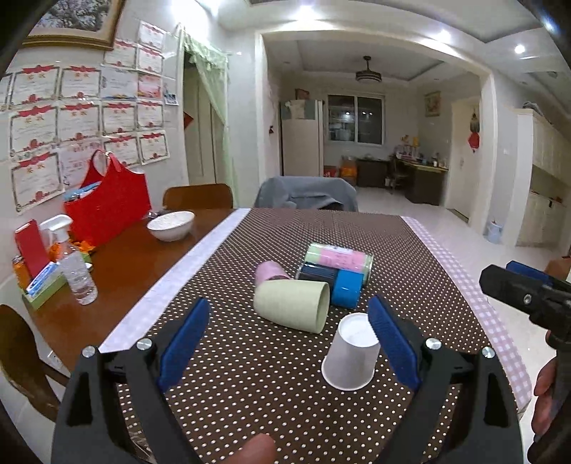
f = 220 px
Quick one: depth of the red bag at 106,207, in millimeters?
652
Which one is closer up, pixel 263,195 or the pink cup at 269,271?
pink cup at 269,271
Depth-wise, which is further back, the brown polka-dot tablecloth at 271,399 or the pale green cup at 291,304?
pale green cup
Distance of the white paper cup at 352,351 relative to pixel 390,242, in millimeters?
473
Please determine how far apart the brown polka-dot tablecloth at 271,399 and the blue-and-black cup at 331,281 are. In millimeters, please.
205
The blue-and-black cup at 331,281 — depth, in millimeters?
348
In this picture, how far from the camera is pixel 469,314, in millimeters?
301
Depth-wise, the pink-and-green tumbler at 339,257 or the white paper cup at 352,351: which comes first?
white paper cup
